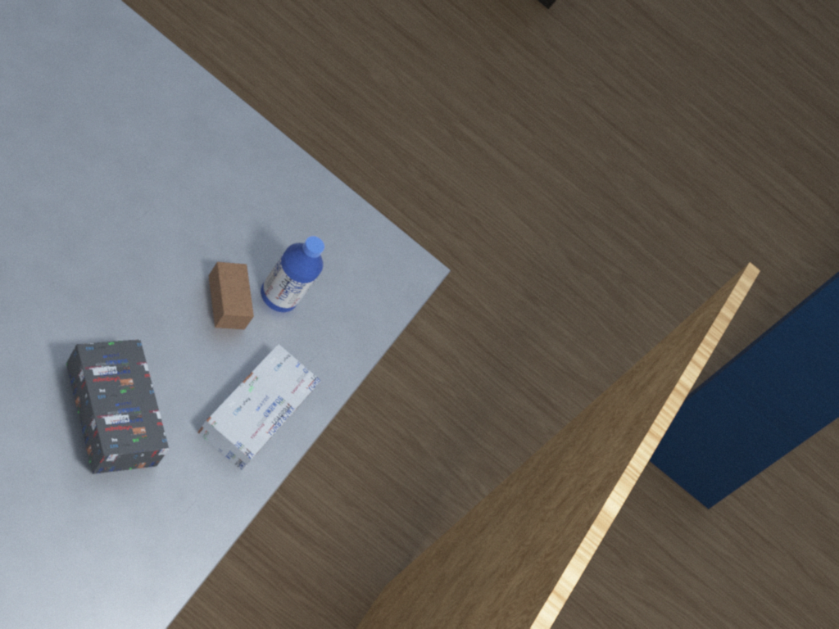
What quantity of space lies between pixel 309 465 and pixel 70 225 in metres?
1.203

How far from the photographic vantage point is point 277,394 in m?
2.443

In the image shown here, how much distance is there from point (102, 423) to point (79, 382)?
8.3cm

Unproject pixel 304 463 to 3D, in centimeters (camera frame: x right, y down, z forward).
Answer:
(-24.9, 32.4, 355.4)

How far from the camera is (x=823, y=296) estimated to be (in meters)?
3.383

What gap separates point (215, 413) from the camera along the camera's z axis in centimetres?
238.2

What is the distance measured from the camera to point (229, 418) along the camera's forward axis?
2388 mm

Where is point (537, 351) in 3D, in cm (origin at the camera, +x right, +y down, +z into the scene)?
(28.6, 9.1, 398.9)

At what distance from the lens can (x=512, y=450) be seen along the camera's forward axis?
12.503 feet

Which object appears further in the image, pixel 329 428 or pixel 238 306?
pixel 329 428

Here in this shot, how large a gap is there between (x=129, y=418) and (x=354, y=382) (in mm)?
407

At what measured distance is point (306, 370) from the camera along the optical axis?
8.158 feet

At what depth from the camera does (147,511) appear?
230.7 centimetres

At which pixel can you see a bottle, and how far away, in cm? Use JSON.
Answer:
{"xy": [293, 274], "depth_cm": 248.7}

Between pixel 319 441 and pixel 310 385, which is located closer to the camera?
pixel 310 385

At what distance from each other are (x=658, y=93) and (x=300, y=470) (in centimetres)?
173.9

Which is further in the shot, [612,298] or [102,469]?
[612,298]

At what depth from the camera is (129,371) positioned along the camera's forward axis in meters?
2.335
